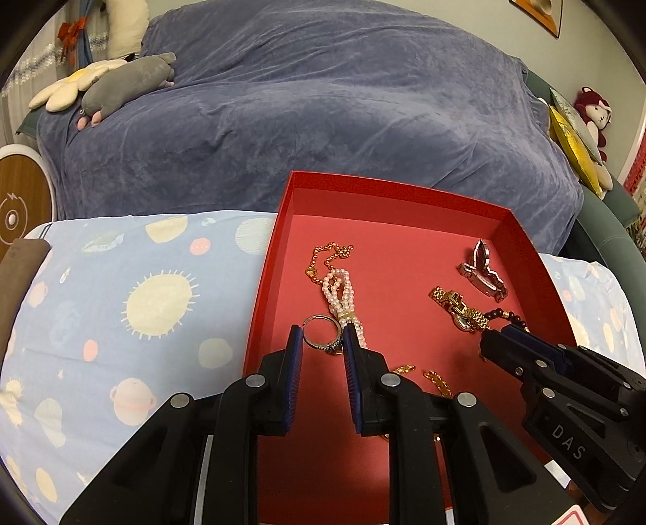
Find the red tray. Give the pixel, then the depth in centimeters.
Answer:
(271, 258), 15.1 centimeters

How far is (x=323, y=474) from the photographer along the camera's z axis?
4.27 inches

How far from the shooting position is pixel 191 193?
621 mm

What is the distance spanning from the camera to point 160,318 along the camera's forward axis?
157 millimetres

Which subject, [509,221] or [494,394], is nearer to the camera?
[494,394]

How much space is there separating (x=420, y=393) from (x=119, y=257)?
0.849 feet

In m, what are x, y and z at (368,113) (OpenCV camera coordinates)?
(0.111, -0.399, 0.533)

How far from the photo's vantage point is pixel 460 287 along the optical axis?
20.4 centimetres

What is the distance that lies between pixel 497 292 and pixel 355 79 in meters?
0.857

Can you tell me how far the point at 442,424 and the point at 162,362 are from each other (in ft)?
0.544

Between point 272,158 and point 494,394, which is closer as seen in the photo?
point 494,394

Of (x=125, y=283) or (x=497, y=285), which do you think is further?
(x=497, y=285)

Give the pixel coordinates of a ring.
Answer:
[323,332]

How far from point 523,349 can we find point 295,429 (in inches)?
5.45

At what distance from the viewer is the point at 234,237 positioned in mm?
215

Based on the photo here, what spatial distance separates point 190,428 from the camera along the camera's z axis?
55 mm

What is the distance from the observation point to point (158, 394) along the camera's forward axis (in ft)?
0.401

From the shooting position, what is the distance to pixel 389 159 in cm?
57.4

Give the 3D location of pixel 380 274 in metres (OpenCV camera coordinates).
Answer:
(0.046, 0.003, 0.204)
